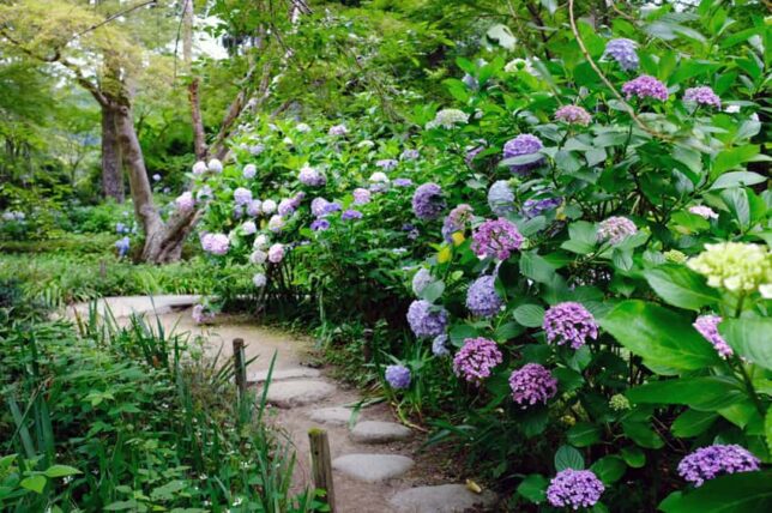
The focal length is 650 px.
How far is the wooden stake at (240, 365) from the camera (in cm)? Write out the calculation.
Opposite edges: (238, 337), (241, 391)
Physical span ≈ 23.0 cm
Apparent span = √((241 − 238)² + (391 − 337)²) = 54 px
Depth = focal length × physical span ÷ apparent span = 650 × 23.0 ÷ 54 = 276.9 cm
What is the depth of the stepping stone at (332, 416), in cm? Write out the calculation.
Opposite edges: (309, 415), (353, 415)
Physical span ≈ 21.6 cm
Apparent span = 353 − 309 = 44 px
Depth = focal length × physical span ÷ apparent span = 650 × 21.6 ÷ 44 = 319.1 cm
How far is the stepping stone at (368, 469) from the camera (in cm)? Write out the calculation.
Opposite edges: (332, 466), (413, 466)
Physical span ≈ 32.2 cm
Apparent span = 413 − 332 = 81 px
Depth = focal length × physical span ÷ apparent span = 650 × 32.2 ÷ 81 = 258.4 cm
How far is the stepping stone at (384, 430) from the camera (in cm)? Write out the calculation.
Opposite edges: (349, 432), (411, 432)
Physical span ≈ 28.1 cm
Apparent span = 411 − 349 = 62 px
Depth = focal length × physical span ÷ apparent span = 650 × 28.1 ÷ 62 = 294.6 cm
